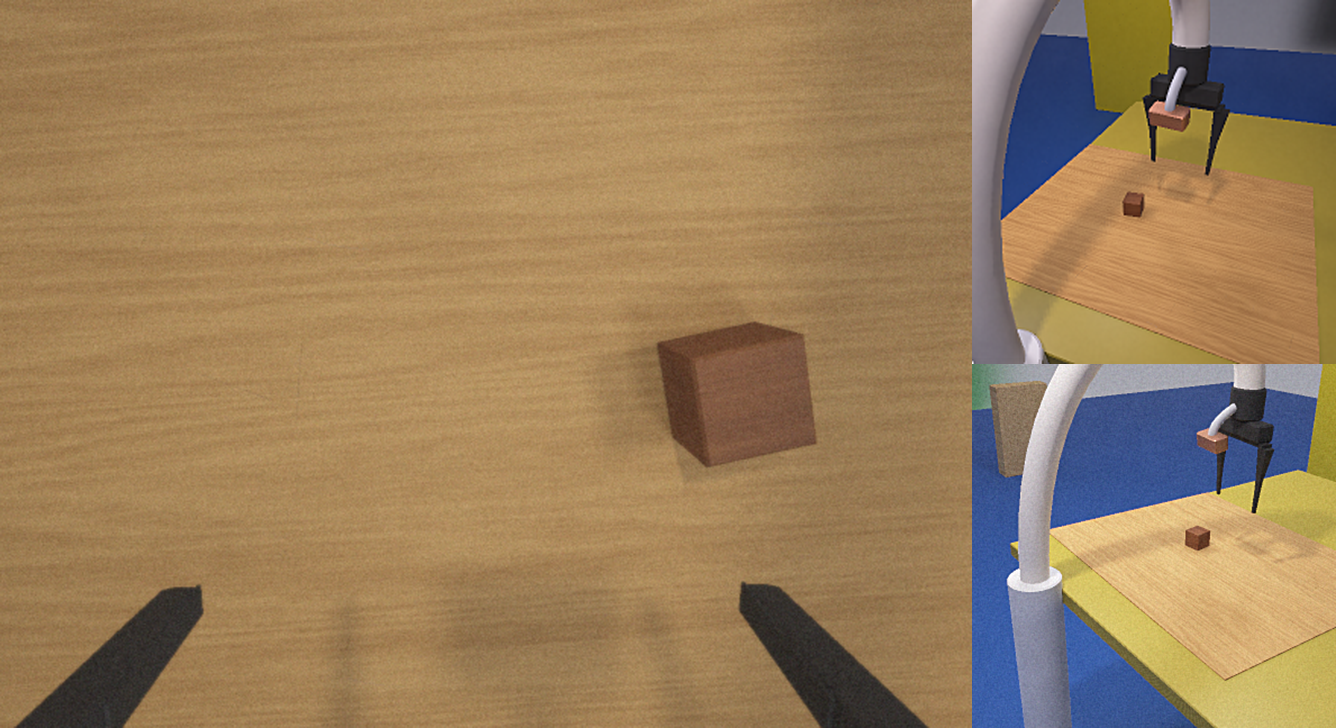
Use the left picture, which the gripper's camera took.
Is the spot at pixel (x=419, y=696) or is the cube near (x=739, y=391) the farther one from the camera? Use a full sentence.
Looking at the spot at pixel (x=419, y=696) and the cube near (x=739, y=391), the one further back is the spot at pixel (x=419, y=696).

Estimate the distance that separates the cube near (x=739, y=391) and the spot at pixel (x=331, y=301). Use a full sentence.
The actual distance between the cube near (x=739, y=391) and the spot at pixel (x=331, y=301) is close to 13 centimetres.

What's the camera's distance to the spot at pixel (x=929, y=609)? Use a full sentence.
The distance from the camera to the spot at pixel (x=929, y=609) is 25 centimetres.

